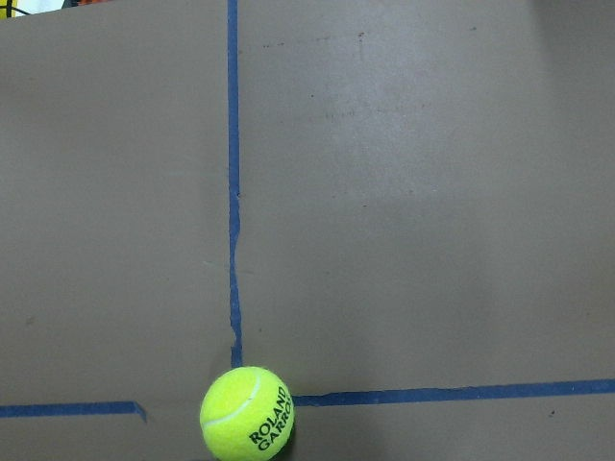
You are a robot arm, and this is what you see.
20 centimetres: is the spot at 155,363 farther than that from the camera?
yes
What's the as-the-crow-flies distance from the spot at 352,183 to the spot at 331,112? Roughly is fine. Don't use digits.
seven centimetres
how far away is the spot at 155,363 from the spot at 332,96
Roughly is fine. Don't use digits.
twenty-nine centimetres
please estimate depth for the spot at 331,112
Roughly is fine. Don't use digits.
forty-one centimetres
please estimate depth for the spot at 87,24
Roughly is fine. Don't use digits.
forty-six centimetres
Let me check the distance from the spot at 389,256 to the spot at 233,177. Roughly is fine. Don't use digits.
sixteen centimetres
Is the spot at 233,177 less than 79 centimetres away from where the picture was taken?
yes
